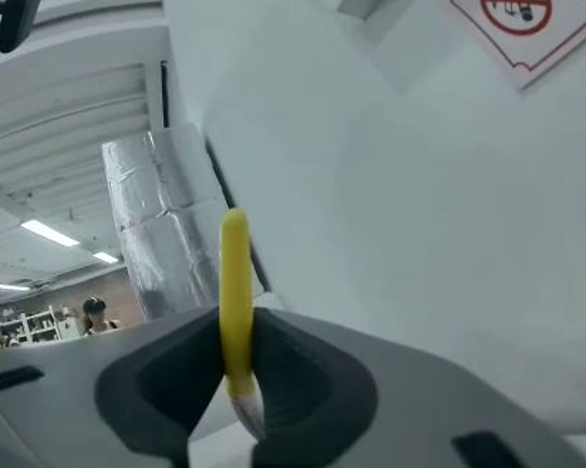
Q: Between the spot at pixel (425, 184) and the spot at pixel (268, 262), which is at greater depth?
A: the spot at pixel (268, 262)
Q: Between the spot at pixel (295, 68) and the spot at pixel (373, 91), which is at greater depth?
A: the spot at pixel (295, 68)
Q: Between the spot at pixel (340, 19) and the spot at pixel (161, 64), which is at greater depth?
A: the spot at pixel (161, 64)
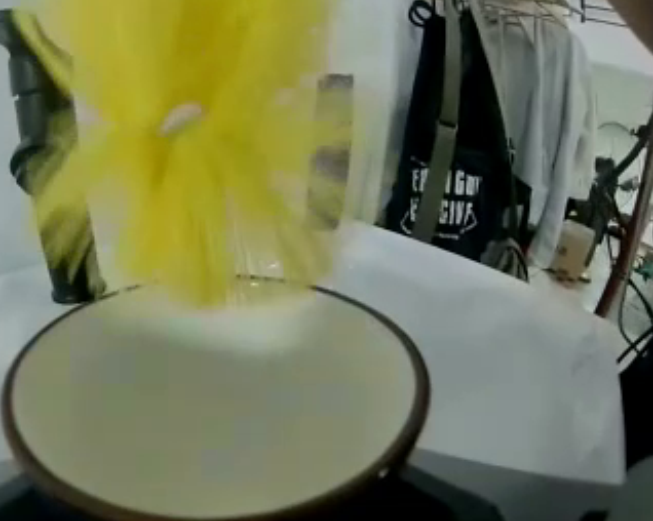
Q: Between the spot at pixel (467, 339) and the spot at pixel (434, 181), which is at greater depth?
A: the spot at pixel (434, 181)
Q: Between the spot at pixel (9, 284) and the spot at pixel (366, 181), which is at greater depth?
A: the spot at pixel (366, 181)
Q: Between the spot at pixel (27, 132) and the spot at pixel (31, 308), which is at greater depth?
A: the spot at pixel (31, 308)
